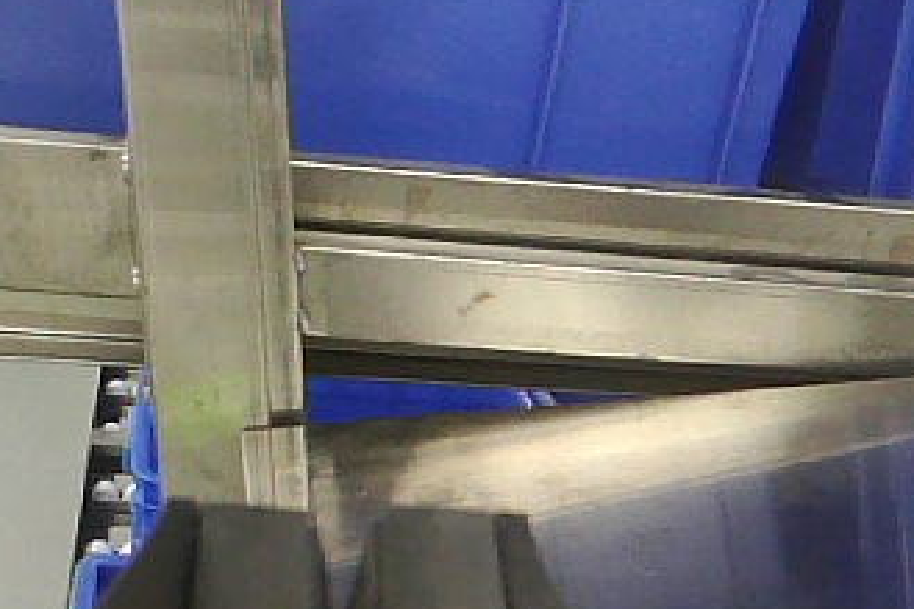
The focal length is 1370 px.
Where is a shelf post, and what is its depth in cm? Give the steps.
Position in the image: (198, 84)
Opposite edges: (127, 105), (287, 95)
Span in the image = sqrt((287 - 127)**2 + (105 - 95)**2) = 160 px
True span ~ 6.1 cm
Distance from the camera = focal length * true span / span in the image = 1370 * 6.1 / 160 = 52.2 cm
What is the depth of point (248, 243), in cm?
54.2
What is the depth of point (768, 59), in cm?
67.8
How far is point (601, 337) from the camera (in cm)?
61.3
